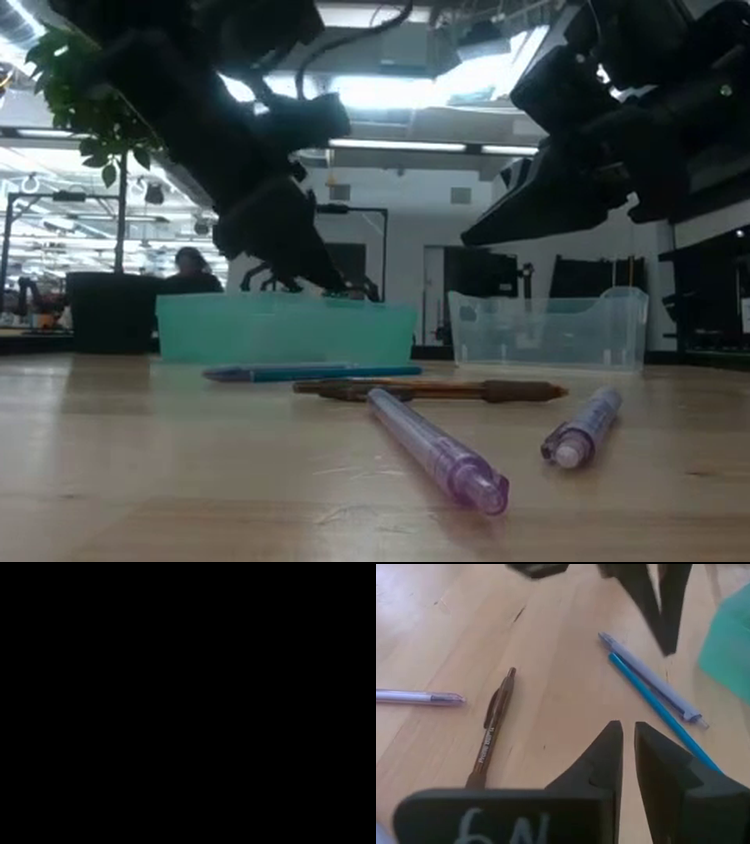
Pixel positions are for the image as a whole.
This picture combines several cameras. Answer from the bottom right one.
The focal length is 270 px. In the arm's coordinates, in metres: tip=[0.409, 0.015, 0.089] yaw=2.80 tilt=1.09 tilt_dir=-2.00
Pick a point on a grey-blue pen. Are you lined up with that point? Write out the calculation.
Grey-blue pen: pixel (652, 682)
Where the gripper would land if lowered vertically: (589, 816)
Offset right in the image ≈ 0.055 m
Offset up in the image ≈ 0.119 m
Image right, in the arm's axes = (cos(yaw), sin(yaw)) = (cos(2.80), sin(2.80)) = (-0.942, 0.335)
Image up, in the arm's axes = (-sin(yaw), cos(yaw)) = (-0.335, -0.942)
Move = offset right × image right + offset up × image up = 0.055 × (-0.942, 0.335) + 0.119 × (-0.335, -0.942) = (-0.092, -0.094) m
Target = tip + move = (0.409, 0.015) + (-0.092, -0.094) = (0.317, -0.079) m
Distance to move = √((-0.092)² + (-0.094)²) = 0.132 m
Lined up (within 0.02 m)? 0.132 ≥ 0.02, so no
